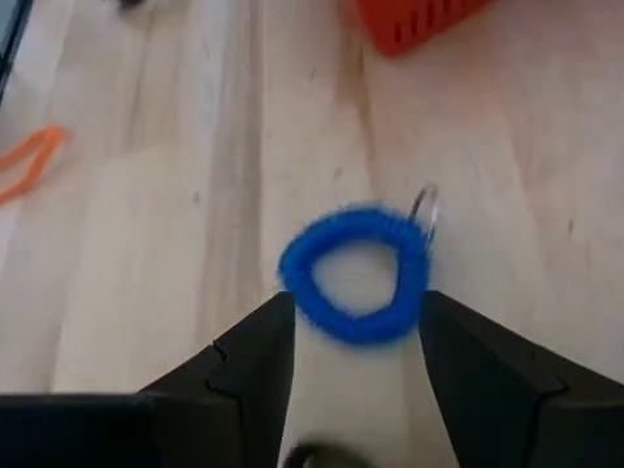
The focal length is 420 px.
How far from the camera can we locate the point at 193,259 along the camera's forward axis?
0.169 m

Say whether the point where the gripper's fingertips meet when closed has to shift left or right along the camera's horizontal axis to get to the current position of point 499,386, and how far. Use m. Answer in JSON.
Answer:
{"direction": "right", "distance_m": 0.019}

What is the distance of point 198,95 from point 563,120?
15.8 cm

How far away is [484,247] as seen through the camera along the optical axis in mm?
132

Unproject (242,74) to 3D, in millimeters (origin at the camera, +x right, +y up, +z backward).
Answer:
(-33, 76, -201)

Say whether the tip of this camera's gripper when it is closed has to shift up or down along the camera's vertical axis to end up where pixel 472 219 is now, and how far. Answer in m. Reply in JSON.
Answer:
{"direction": "up", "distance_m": 0.024}

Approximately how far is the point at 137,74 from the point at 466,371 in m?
0.226

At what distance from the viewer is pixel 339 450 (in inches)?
4.86

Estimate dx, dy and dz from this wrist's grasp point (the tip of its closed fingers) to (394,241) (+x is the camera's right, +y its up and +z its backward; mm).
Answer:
(14, 17, -21)

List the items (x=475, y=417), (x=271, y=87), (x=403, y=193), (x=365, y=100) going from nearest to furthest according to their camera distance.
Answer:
(x=475, y=417)
(x=403, y=193)
(x=365, y=100)
(x=271, y=87)

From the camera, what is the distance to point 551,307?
0.119 m

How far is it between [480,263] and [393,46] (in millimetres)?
93

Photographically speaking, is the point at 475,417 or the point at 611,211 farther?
the point at 611,211

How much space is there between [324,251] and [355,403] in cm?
5.0

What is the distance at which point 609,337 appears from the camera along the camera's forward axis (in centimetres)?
11.2

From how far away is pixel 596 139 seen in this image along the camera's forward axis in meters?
0.133

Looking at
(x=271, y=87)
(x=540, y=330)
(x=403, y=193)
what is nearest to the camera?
(x=540, y=330)

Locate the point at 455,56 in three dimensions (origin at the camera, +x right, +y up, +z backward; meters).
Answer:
(0.056, 0.069, -0.163)

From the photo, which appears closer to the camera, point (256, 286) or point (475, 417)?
point (475, 417)

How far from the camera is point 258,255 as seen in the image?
159 mm

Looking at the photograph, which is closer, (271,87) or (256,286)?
(256,286)

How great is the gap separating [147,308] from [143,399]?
0.467 feet

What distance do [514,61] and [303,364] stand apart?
0.132 meters

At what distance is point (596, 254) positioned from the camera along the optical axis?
0.120 m

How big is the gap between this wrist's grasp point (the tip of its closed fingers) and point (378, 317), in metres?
0.020

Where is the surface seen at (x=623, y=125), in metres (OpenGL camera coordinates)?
(0.099, 0.034, -0.132)

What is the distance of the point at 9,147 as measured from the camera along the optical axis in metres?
0.245
